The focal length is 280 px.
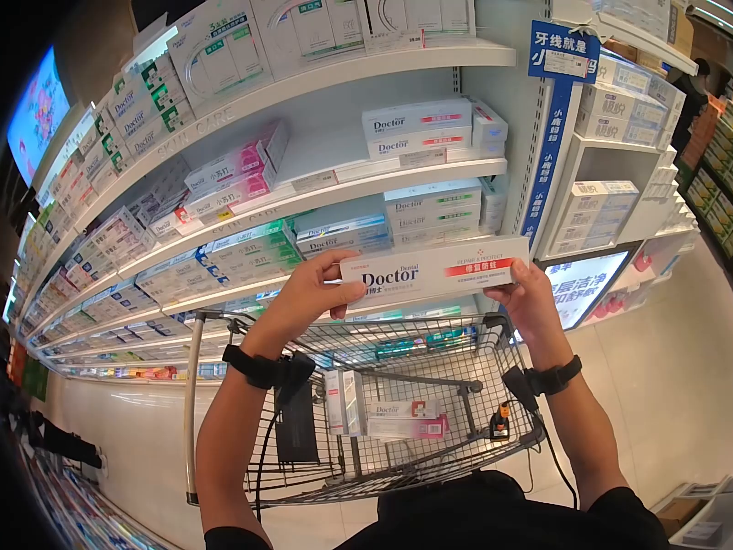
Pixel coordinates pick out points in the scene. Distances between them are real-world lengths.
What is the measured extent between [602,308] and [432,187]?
122.4 centimetres

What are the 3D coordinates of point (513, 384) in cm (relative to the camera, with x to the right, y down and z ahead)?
(19.4, 14.9, 32.0)

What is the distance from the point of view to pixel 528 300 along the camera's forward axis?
30.9 centimetres

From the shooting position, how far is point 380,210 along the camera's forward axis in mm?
658

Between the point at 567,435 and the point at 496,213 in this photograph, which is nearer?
the point at 567,435

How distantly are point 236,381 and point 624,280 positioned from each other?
56.33 inches

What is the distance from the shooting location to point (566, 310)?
0.973 m

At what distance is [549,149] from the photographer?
1.325 ft

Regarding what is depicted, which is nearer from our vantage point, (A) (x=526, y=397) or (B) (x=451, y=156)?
(A) (x=526, y=397)

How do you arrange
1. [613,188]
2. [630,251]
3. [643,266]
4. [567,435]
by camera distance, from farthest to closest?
[643,266] → [630,251] → [613,188] → [567,435]

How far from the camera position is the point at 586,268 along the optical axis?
0.739 meters

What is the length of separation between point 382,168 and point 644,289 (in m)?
1.536

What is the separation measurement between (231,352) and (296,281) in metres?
0.112

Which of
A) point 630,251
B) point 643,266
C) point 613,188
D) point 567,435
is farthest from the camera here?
point 643,266

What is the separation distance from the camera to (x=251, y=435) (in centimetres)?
27.9

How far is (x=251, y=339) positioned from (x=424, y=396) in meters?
0.729

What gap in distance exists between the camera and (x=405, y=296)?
12.73 inches

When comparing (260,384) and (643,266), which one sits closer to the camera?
(260,384)

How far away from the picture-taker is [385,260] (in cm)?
31.5

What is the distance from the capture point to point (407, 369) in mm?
929

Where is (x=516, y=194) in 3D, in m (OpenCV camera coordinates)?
(0.337, -0.189, 0.558)

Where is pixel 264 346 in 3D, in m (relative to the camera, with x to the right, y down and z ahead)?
(-0.114, 0.076, 0.288)

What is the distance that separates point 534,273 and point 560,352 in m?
0.109
